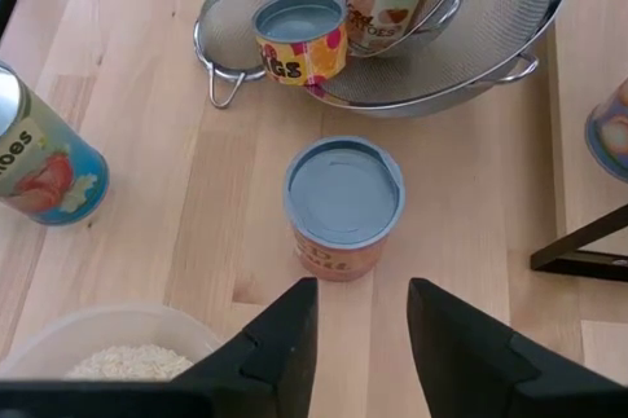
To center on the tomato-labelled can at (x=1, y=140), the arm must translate left.
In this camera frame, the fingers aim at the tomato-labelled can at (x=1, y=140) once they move up.
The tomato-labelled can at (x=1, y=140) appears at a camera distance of 21.7 cm.
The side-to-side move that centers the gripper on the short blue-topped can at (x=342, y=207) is 0.4 cm left.
